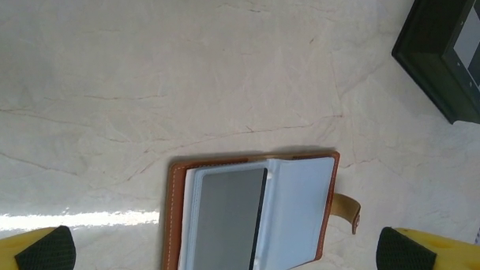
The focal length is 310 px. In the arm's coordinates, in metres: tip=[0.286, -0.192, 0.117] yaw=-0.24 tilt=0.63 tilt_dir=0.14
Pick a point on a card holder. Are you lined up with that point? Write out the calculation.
Card holder: pixel (256, 211)
Spot straight below the gripper: (124, 156)
Offset right in the image ≈ 0.086 m
Offset up in the image ≈ -0.054 m
Image right, in the arm's axes = (cos(yaw), sin(yaw)) = (cos(-0.24), sin(-0.24)) = (0.971, -0.238)
Image up, in the arm's axes = (-sin(yaw), cos(yaw)) = (0.238, 0.971)
Move = offset right × image right + offset up × image up = 0.086 × (0.971, -0.238) + (-0.054) × (0.238, 0.971) = (0.071, -0.073) m
New position = tip + move = (0.286, -0.192) + (0.071, -0.073) = (0.357, -0.265) m
Length of the move = √(0.071² + (-0.073)²) = 0.102 m
Lined up (within 0.02 m)? 0.102 ≥ 0.02, so no
